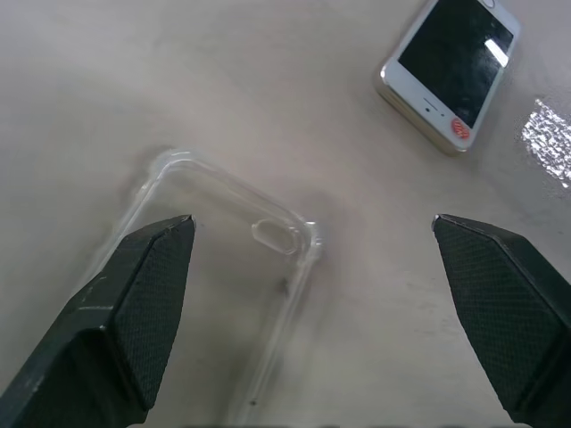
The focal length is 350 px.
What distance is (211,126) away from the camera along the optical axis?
13.0 centimetres

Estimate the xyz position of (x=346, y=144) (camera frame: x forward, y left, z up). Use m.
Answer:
(0.150, -0.025, 0.030)

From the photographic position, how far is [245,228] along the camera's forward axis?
0.124 meters

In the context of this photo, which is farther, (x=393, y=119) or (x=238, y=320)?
(x=393, y=119)

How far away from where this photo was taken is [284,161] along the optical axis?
137 mm

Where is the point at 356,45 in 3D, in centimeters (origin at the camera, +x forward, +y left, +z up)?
(16.6, -3.3, 8.0)

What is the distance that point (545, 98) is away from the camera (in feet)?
0.684

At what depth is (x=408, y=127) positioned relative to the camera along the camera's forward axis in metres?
0.165

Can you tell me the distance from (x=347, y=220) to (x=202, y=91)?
0.075 m

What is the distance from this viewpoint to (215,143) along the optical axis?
0.423 ft

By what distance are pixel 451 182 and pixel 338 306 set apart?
0.279ft

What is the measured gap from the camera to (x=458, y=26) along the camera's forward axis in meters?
0.190

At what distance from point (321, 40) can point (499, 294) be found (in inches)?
5.28

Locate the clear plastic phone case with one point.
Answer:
(222, 268)

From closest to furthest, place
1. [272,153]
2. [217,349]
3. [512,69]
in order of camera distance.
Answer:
[217,349], [272,153], [512,69]

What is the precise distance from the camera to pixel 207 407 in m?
0.101

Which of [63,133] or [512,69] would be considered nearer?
[63,133]

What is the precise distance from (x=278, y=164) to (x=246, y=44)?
55 millimetres
